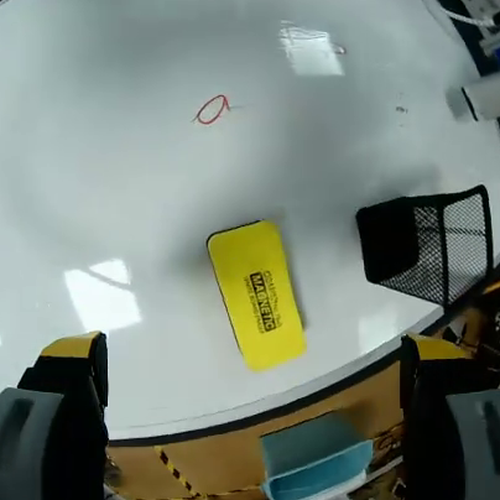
Does the yellow eraser at (249, 260) measure less than 2.1 cm from side to side?
nope
depth from camera for the yellow eraser at (249, 260)
approximately 17.5 cm
